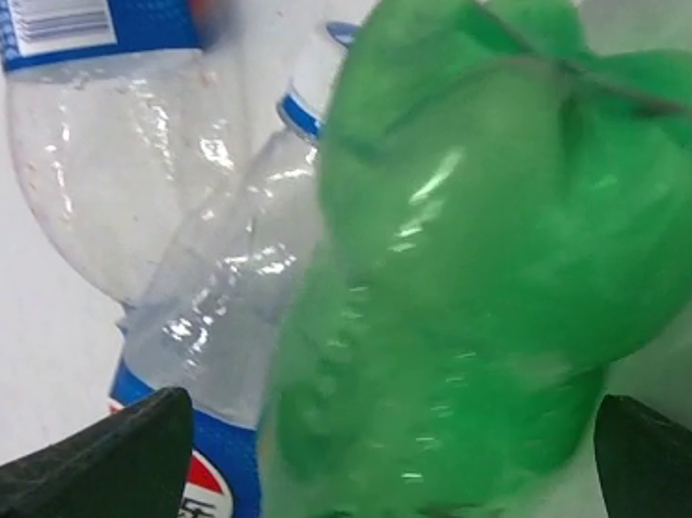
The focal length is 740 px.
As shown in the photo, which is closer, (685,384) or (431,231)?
(431,231)

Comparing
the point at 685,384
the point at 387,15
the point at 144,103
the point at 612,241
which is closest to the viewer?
the point at 612,241

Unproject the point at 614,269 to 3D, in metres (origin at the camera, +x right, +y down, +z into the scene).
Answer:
(0.033, 0.001, 0.089)

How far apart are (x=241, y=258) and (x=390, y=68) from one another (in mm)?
90

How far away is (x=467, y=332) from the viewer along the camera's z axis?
3.81 inches

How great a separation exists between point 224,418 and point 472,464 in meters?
0.091

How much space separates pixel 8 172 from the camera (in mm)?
412

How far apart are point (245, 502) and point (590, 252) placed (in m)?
0.138

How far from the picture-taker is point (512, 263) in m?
0.091

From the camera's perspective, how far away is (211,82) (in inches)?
9.17

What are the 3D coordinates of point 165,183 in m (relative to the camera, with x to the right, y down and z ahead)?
(-0.053, -0.022, 0.225)

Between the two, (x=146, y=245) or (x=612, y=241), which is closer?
(x=612, y=241)

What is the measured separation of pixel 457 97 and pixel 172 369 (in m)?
0.120

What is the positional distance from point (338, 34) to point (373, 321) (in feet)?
0.247

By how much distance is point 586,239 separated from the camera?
89 millimetres

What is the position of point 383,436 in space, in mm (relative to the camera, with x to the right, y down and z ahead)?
(6, 26, 107)

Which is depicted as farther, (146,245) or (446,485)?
(146,245)

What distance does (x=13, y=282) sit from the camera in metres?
0.452

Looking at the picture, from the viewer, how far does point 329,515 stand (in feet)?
0.385

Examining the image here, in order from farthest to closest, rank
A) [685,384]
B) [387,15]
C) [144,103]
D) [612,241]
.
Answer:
1. [144,103]
2. [685,384]
3. [387,15]
4. [612,241]

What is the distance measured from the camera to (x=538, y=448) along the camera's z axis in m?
0.106

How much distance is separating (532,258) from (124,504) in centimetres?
7.3

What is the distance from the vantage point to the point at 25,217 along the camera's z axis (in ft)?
1.338
